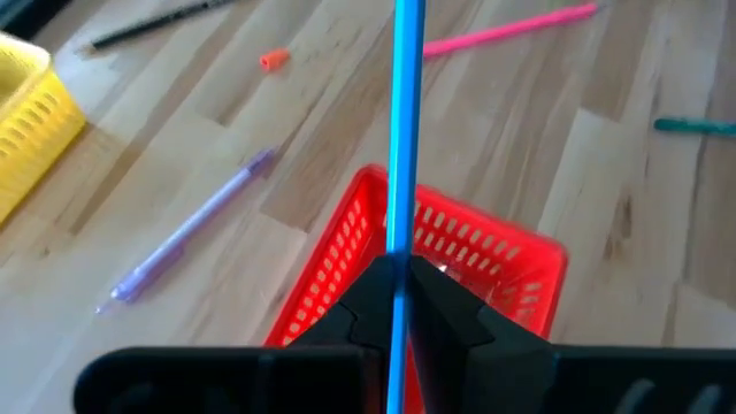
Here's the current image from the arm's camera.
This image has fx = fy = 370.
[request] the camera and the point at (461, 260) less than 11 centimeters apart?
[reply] No
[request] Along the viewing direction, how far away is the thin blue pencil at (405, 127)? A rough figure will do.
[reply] Roughly 9 centimeters from the viewpoint.
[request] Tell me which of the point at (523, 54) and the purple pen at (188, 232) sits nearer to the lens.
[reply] It looks like the purple pen at (188, 232) is nearer.
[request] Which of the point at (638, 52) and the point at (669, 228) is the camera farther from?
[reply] The point at (638, 52).
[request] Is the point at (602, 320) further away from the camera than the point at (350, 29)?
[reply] No
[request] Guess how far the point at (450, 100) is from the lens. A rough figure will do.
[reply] The depth is 28 centimeters.
